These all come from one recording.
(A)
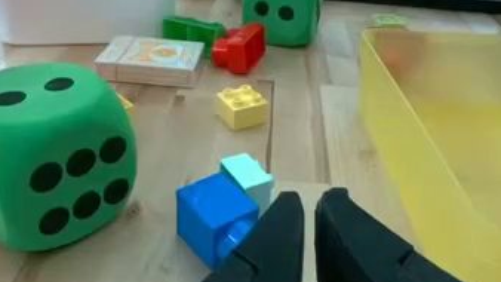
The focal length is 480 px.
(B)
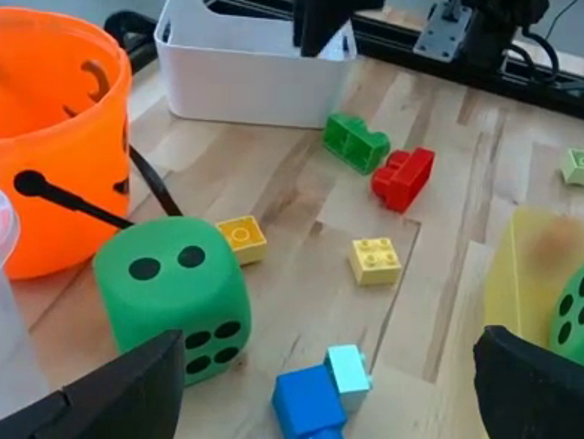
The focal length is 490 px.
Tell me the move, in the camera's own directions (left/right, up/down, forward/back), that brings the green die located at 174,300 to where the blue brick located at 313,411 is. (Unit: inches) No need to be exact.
right by 3, then down by 3, then forward by 1
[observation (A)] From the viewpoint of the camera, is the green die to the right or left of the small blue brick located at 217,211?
left
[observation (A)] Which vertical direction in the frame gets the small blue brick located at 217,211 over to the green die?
up
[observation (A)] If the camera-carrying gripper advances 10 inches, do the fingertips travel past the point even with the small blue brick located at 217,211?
yes
